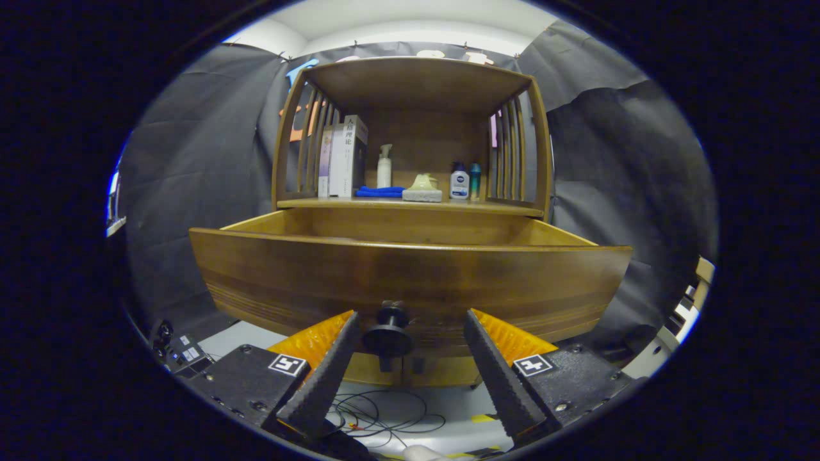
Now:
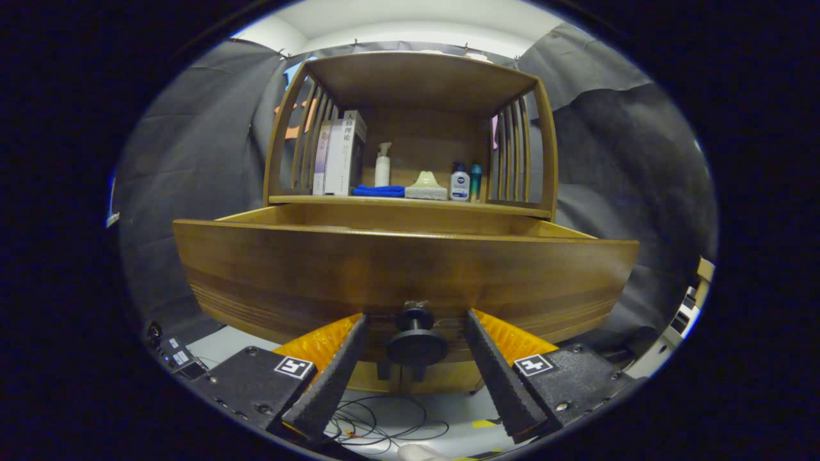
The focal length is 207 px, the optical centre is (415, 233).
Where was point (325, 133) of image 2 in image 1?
[327, 138]
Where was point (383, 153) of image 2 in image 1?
[384, 155]
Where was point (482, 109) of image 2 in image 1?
[480, 108]
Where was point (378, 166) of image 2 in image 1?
[380, 168]
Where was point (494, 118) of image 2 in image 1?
[492, 117]
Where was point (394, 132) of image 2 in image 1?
[395, 134]
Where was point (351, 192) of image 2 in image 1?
[354, 194]
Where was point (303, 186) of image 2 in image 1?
[308, 188]
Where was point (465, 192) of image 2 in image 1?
[464, 191]
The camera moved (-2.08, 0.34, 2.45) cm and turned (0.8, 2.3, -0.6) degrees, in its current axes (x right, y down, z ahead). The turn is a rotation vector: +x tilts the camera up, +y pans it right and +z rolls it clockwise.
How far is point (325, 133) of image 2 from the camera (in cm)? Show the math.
Same point in image 1: (327, 138)
Lens distortion: too large to triangulate
Depth ≈ 46.0 cm
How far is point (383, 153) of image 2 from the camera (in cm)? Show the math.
Same point in image 1: (384, 155)
Lens distortion: too large to triangulate
Depth ≈ 61.1 cm
